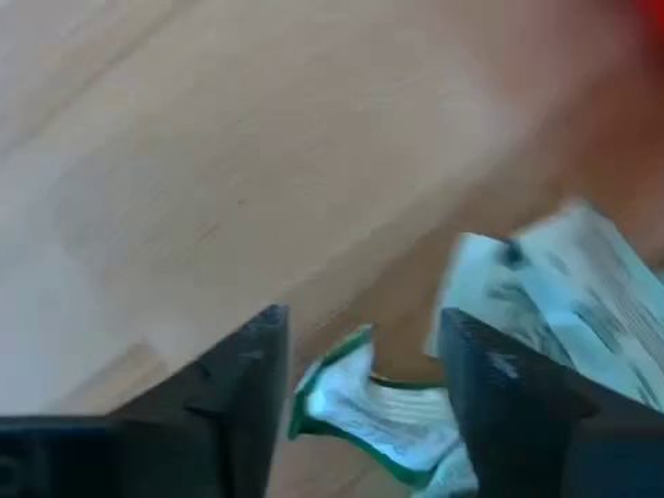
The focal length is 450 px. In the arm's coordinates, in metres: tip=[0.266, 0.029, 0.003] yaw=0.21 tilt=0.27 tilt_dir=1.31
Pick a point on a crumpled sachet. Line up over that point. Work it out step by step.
Crumpled sachet: pixel (360, 414)
Spot straight below the gripper: (363, 321)
Gap right in the image: about -0.002 m
Gap up in the image: about -0.022 m
Image right, in the arm's axes = (cos(yaw), sin(yaw)) = (cos(0.21), sin(0.21)) = (0.978, 0.208)
Image up, in the arm's axes = (-sin(yaw), cos(yaw)) = (-0.208, 0.978)
Move = gap right * image right + gap up * image up = -0.002 * (0.978, 0.208) + (-0.022) * (-0.208, 0.978) = (0.003, -0.022) m
Target = tip + move = (0.266, 0.029) + (0.003, -0.022) = (0.269, 0.007) m
Length of the move = sqrt(0.003^2 + (-0.022)^2) = 0.022 m
Lined up before the move (within 0.02 m)? 0.022 >= 0.02, so no
